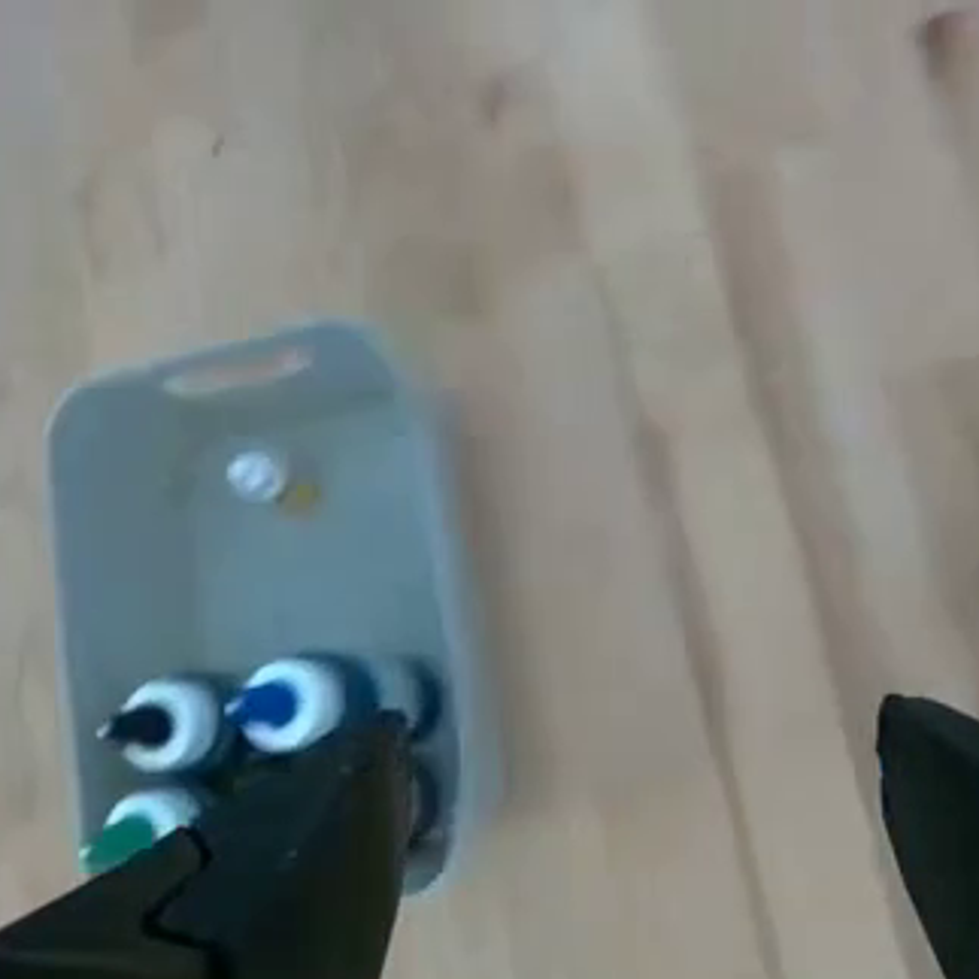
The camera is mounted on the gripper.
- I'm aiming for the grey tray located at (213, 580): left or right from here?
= left
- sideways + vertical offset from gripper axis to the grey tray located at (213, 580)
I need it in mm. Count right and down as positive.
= -154, 97
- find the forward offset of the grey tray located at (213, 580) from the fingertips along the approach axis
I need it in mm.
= 295
